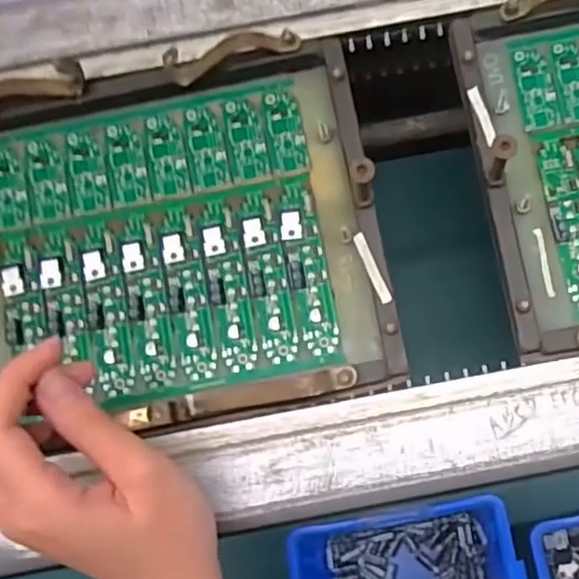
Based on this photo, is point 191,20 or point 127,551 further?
point 191,20

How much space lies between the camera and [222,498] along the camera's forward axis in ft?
0.994

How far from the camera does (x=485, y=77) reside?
340 mm

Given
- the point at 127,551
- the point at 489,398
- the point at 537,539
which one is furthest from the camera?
the point at 537,539

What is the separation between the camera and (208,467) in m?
0.306

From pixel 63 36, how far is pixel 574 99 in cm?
26.4

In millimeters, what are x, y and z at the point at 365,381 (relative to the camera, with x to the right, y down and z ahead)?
(36, 44, 306)

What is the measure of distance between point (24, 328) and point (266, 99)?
0.551ft

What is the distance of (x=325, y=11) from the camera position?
0.352 metres

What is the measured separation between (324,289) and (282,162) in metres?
0.070

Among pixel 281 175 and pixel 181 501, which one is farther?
pixel 281 175

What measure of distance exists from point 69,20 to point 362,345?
0.225 m

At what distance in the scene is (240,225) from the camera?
0.343m

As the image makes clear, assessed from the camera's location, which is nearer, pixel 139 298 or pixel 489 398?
pixel 489 398

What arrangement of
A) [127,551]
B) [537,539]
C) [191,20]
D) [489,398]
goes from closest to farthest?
[127,551], [489,398], [537,539], [191,20]

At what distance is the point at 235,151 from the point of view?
356 millimetres

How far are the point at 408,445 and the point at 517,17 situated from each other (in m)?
0.221

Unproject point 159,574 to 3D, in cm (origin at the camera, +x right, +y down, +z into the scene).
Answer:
(-5.1, 11.4, 26.3)

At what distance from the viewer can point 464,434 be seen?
11.49 inches

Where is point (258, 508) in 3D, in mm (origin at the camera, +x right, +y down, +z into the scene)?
(-14, 101, 298)

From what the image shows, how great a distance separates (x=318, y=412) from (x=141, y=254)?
121mm

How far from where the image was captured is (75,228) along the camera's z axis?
35.8 centimetres

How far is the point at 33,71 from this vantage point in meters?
0.372
